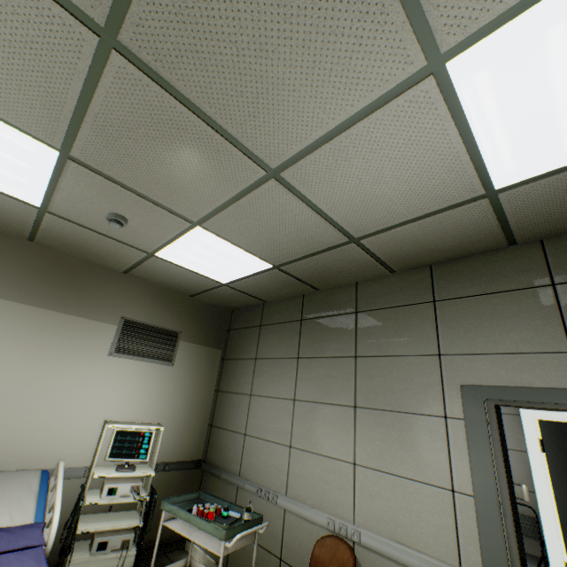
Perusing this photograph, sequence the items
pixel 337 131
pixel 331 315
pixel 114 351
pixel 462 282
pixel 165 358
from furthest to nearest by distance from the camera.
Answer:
pixel 165 358 → pixel 114 351 → pixel 331 315 → pixel 462 282 → pixel 337 131

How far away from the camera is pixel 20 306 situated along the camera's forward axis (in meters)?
3.09

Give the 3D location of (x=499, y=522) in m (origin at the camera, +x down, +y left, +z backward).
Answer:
(1.55, -1.40, -1.84)

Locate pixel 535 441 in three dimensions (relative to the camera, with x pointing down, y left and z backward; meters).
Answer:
(2.26, -3.61, -4.06)

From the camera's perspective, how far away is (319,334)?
3432 millimetres

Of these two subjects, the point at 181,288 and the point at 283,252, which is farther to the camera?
the point at 181,288

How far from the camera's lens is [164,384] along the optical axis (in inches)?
157

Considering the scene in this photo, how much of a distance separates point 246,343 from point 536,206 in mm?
3635

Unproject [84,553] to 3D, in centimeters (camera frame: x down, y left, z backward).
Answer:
(247, 182, -259)

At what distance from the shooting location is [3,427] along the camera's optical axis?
282cm

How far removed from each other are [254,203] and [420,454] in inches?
94.3

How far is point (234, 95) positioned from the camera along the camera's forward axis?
141 centimetres

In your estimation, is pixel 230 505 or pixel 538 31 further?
pixel 230 505

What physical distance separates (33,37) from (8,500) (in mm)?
3281

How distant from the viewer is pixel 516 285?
7.30 feet

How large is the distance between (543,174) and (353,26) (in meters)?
1.42

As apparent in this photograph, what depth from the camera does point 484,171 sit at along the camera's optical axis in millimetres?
1689

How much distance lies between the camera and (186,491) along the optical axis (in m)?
3.92

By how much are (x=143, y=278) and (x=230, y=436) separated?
8.20ft

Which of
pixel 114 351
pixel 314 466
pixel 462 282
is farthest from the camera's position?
pixel 114 351

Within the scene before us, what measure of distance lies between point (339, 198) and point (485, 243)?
1.33m

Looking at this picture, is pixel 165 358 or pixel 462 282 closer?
pixel 462 282

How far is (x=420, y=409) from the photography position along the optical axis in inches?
94.4
